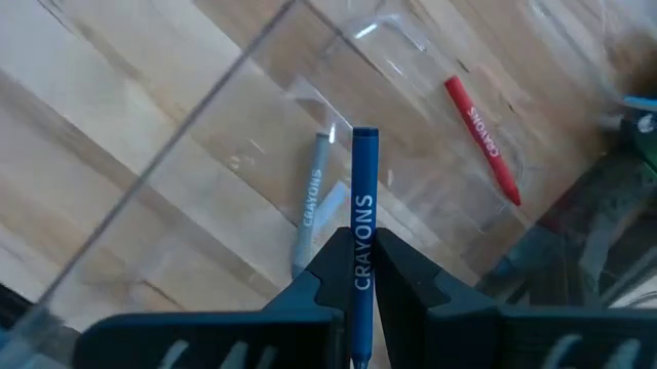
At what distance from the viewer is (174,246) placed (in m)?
0.19

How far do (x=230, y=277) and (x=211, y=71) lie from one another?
0.12 meters

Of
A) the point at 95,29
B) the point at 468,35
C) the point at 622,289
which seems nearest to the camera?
the point at 95,29

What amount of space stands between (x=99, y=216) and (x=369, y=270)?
0.16 meters

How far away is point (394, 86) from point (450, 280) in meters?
0.14

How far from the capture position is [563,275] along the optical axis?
0.602 feet

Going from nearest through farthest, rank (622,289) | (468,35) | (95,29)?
(95,29) → (468,35) → (622,289)

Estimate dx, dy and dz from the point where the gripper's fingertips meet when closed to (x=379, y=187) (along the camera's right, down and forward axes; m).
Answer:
(0.016, -0.018, 0.090)

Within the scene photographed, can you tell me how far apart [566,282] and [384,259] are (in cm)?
15.0

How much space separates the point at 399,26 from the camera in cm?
18.4

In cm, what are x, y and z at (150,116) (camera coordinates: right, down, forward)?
(-9.8, -3.7, 17.6)

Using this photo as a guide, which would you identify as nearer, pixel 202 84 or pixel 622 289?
pixel 202 84

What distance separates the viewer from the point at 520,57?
0.20 meters

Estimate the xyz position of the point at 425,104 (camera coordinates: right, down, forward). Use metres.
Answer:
(0.053, -0.048, 0.194)

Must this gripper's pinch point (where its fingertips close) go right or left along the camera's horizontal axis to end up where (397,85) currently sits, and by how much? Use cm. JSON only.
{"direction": "right", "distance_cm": 2.5}

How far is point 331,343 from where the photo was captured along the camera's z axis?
36 millimetres

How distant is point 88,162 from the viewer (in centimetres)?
17.7

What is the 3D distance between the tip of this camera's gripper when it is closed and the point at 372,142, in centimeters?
3.4

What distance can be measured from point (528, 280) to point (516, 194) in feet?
0.17

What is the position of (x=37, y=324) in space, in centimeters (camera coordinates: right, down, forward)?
(-17.0, 7.9, 18.9)

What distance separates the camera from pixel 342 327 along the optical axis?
4.7cm

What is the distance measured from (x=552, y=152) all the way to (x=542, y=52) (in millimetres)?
61

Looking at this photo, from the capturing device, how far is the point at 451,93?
0.19 m

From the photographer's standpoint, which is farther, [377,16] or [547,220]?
[547,220]

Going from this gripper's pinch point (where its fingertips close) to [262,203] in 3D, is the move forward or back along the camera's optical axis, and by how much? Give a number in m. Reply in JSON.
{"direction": "forward", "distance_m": 0.083}

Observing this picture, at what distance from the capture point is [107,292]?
0.19 meters

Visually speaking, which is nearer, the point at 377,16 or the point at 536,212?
the point at 377,16
